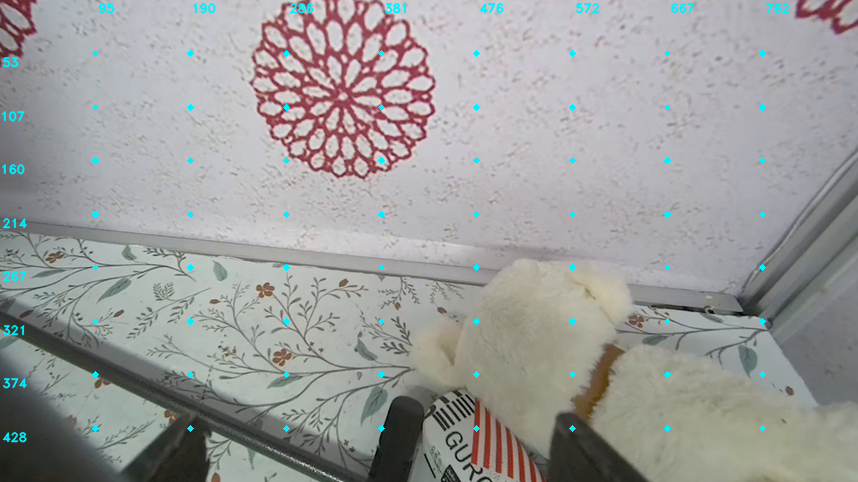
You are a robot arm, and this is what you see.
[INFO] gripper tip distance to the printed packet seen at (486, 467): 219 mm
